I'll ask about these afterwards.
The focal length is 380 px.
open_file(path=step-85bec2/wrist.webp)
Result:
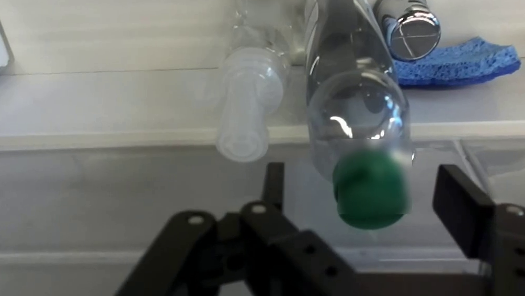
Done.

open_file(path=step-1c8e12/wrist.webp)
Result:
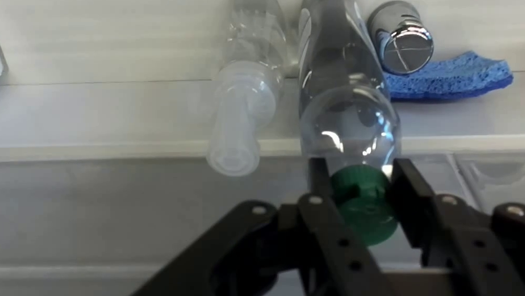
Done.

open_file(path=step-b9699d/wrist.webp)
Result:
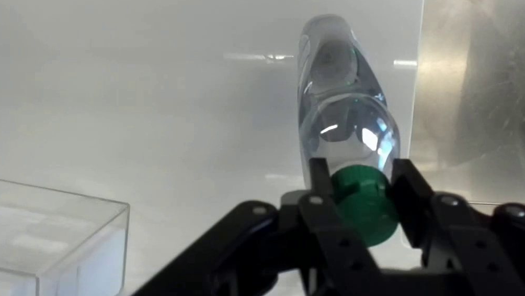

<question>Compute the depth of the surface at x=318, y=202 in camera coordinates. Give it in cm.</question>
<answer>roughly 12.4 cm</answer>
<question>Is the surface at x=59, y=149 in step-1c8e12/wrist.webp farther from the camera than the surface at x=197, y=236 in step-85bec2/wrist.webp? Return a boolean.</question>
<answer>true</answer>
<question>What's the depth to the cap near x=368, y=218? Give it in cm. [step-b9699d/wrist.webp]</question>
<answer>roughly 15.5 cm</answer>
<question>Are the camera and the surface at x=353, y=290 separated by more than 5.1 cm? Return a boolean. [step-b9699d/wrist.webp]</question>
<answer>true</answer>
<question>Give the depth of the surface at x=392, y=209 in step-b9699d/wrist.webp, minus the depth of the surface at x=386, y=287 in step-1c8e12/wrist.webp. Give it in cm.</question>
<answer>7.8 cm</answer>
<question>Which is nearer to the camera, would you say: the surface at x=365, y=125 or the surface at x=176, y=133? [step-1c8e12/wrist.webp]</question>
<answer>the surface at x=365, y=125</answer>
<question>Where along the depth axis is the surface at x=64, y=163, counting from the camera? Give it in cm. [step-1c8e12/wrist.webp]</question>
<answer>roughly 30.8 cm</answer>
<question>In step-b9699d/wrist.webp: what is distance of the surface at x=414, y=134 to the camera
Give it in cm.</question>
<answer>roughly 57.3 cm</answer>
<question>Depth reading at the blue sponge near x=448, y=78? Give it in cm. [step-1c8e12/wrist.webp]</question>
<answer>roughly 28.6 cm</answer>
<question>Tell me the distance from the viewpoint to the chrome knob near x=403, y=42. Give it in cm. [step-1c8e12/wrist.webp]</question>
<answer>roughly 28.3 cm</answer>
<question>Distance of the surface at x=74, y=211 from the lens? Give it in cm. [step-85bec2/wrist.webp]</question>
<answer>roughly 26.1 cm</answer>
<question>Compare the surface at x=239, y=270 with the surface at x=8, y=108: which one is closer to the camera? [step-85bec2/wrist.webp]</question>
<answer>the surface at x=239, y=270</answer>
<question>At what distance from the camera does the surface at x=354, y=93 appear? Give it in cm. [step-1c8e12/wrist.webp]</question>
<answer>roughly 18.3 cm</answer>
